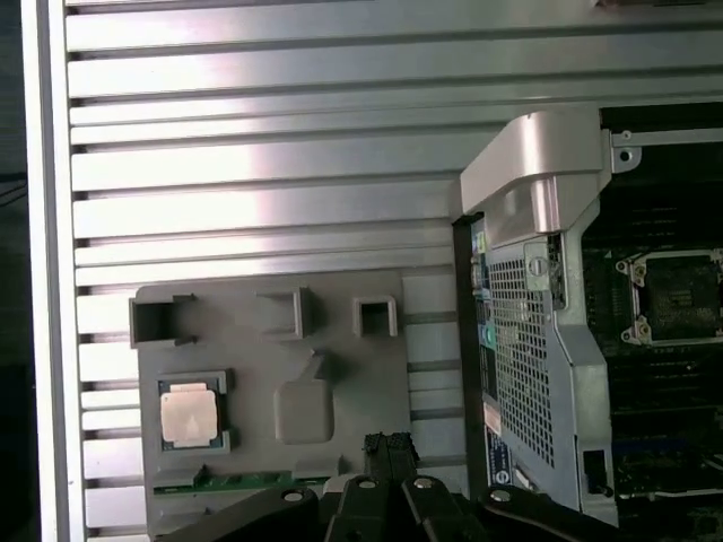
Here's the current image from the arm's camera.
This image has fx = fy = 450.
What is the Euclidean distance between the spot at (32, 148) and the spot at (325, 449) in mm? That's roughly 352 mm.
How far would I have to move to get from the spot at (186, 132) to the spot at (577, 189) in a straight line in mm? Close to 310 mm.
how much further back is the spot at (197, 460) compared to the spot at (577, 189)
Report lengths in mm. My estimate is 152 mm.
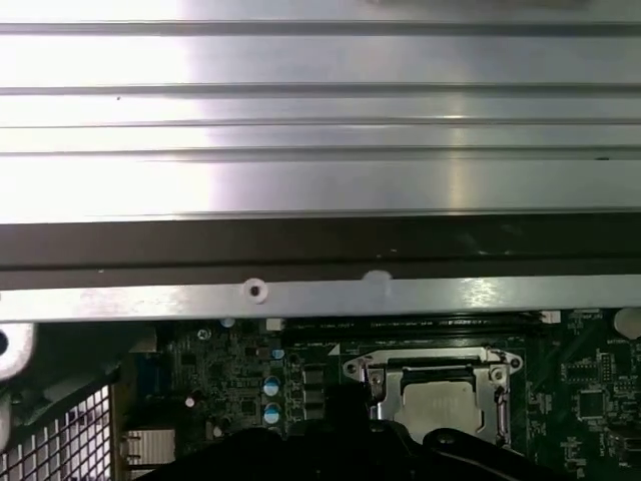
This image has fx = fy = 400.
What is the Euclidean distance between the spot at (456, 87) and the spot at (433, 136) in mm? That's roughly 34 mm.
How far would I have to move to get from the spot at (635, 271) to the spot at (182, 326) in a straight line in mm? Close to 204 mm.
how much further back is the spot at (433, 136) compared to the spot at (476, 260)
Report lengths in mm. My estimate is 173 mm.
